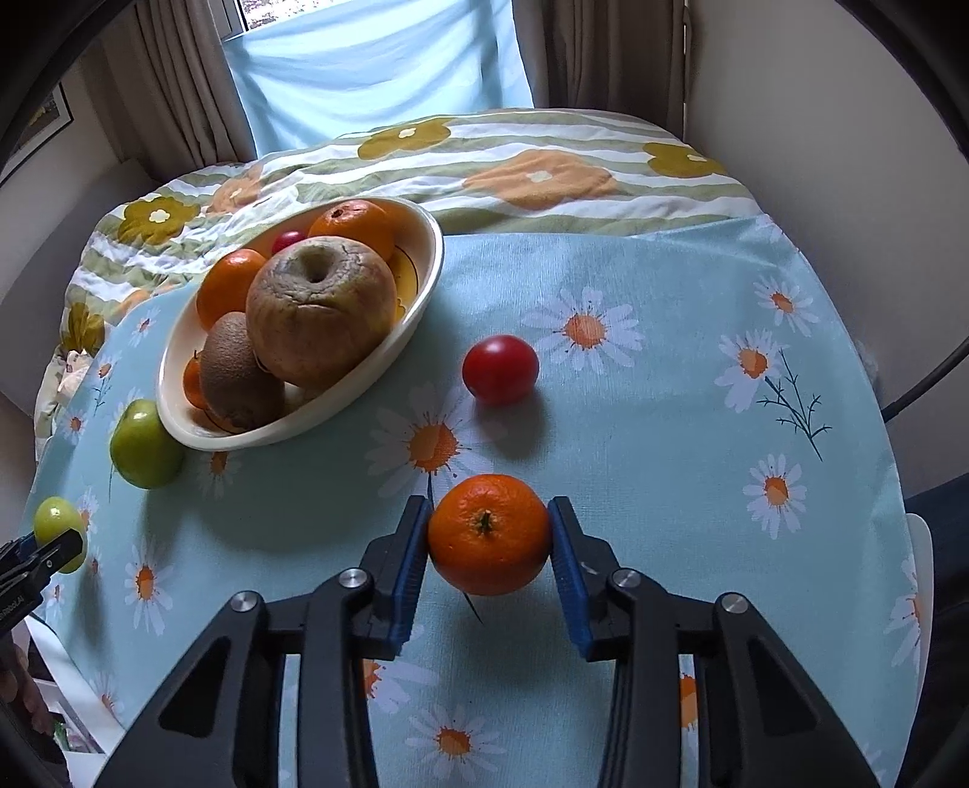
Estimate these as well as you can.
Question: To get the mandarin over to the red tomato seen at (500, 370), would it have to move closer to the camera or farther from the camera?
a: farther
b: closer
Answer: a

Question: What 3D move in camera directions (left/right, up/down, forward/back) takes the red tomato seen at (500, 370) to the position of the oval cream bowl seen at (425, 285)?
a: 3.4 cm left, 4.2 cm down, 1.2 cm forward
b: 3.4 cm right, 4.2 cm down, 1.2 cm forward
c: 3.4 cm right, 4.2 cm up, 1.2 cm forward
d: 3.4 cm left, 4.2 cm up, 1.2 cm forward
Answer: d

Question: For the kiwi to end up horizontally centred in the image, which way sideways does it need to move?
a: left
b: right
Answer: b

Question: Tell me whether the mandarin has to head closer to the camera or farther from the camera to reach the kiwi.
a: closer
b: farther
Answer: b

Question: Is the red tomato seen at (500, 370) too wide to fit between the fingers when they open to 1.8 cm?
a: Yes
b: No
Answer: a

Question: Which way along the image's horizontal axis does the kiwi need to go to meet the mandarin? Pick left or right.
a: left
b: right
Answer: b

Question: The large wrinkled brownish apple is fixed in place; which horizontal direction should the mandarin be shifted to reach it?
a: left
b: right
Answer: a

